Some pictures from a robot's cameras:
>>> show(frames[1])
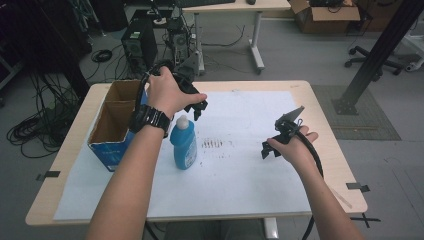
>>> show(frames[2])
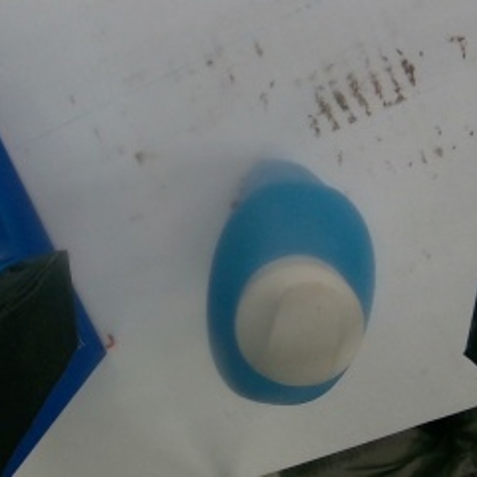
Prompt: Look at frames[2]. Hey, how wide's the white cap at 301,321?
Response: about 0.03 m

